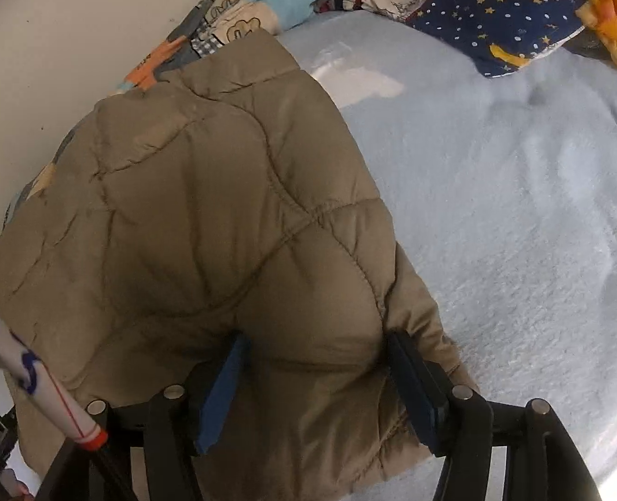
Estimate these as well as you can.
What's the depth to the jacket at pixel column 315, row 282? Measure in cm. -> 10.7cm
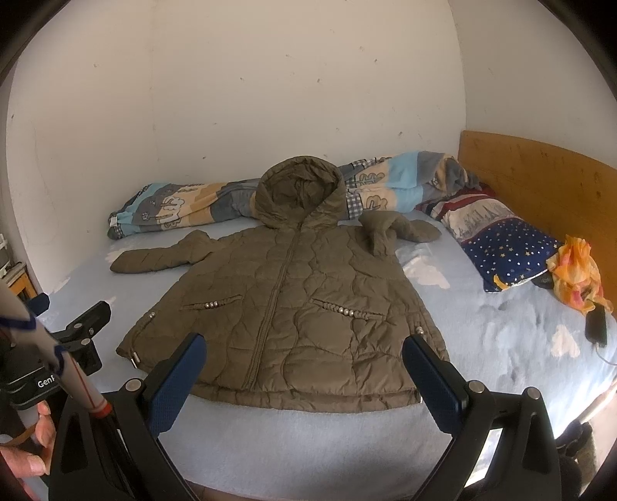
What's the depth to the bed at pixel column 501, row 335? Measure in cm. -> 31.7cm
